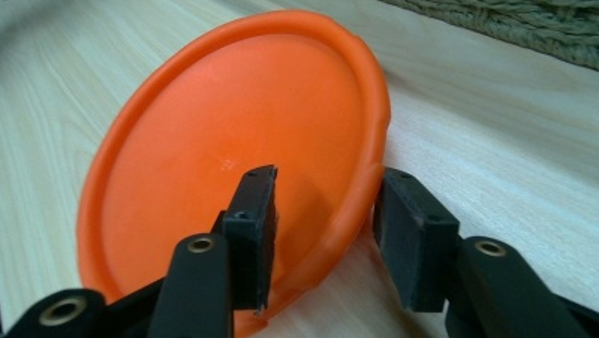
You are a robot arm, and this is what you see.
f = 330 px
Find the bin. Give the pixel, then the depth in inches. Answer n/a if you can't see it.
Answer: n/a
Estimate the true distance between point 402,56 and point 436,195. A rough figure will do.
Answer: That's roughly 3 inches.
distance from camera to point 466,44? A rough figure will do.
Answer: Depth: 6 inches.
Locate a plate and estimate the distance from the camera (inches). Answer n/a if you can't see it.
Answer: 238,123, 6 inches
